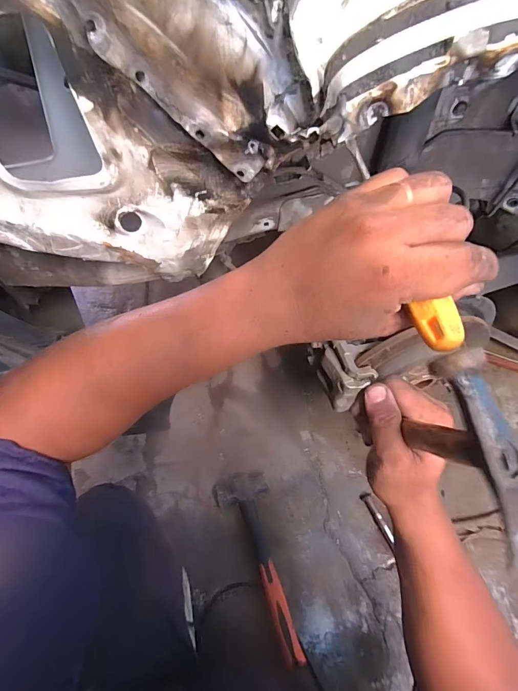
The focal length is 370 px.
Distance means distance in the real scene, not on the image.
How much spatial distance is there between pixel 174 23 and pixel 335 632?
100.9cm

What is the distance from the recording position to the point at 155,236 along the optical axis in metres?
0.409

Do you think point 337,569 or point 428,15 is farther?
point 337,569

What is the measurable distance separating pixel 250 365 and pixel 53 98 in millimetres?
795

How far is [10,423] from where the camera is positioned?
9.96 inches

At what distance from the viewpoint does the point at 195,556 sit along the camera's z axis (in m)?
0.845

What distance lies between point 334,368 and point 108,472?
2.079 ft

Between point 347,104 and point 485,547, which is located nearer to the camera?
point 347,104

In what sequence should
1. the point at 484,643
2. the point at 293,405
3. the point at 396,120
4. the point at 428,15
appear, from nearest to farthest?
the point at 428,15, the point at 484,643, the point at 396,120, the point at 293,405

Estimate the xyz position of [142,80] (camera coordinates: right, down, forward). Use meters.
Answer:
(-0.101, -0.228, 0.316)

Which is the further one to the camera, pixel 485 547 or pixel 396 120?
pixel 485 547

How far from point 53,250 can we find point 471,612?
1.856 feet

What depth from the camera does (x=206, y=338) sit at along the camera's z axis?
0.805 ft

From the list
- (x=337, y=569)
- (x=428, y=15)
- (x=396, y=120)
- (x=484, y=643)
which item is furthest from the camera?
(x=337, y=569)

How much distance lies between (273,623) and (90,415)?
2.372ft

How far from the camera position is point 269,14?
26.8 centimetres

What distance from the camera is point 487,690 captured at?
1.064 feet

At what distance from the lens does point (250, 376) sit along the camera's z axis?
41.74 inches

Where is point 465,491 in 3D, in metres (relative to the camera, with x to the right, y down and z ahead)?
(0.494, 0.348, 0.876)

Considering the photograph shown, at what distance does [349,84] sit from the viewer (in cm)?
24.0

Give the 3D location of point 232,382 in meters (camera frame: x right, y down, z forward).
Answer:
(-0.076, 0.105, 1.054)

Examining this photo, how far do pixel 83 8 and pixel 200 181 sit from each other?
149 mm

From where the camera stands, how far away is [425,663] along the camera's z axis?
0.345m
